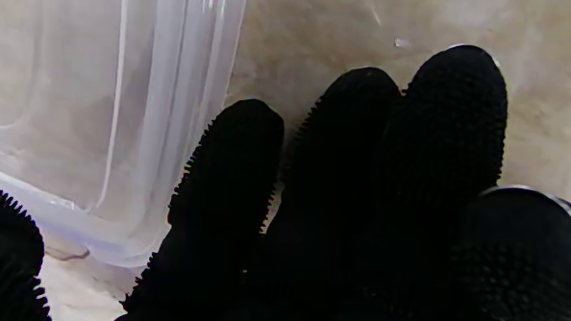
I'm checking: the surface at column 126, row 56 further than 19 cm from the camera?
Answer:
No
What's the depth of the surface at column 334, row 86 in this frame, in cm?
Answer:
10.3
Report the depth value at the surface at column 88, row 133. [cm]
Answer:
13.7
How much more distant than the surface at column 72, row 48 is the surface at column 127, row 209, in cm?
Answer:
2.5
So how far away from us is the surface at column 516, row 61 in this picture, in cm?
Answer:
9.8
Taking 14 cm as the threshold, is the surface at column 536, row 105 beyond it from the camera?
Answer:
No
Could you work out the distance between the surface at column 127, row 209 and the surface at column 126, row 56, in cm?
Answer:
4.9
